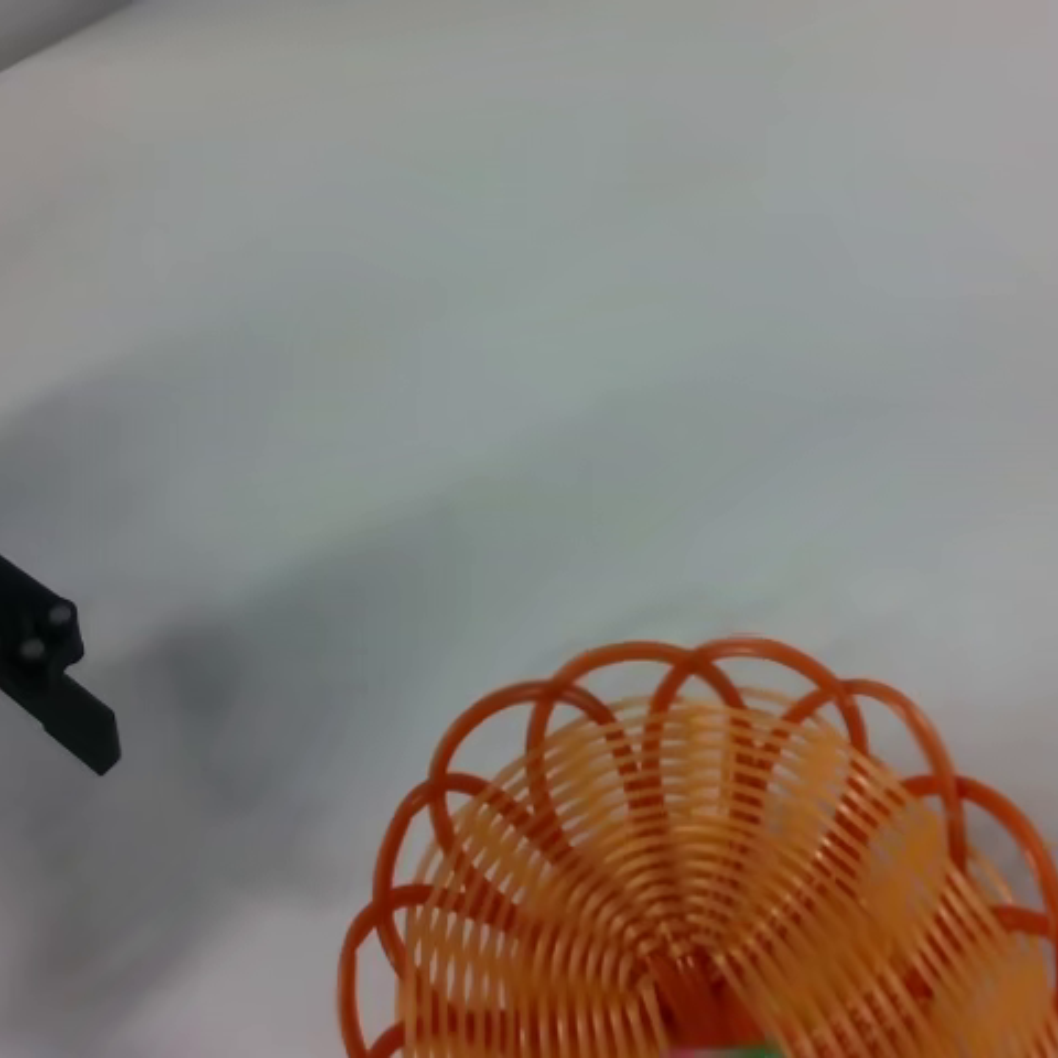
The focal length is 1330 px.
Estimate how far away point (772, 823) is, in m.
0.27
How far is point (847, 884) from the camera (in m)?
0.26
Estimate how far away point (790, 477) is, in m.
0.35
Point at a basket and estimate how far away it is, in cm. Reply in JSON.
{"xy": [695, 869], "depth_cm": 27.7}
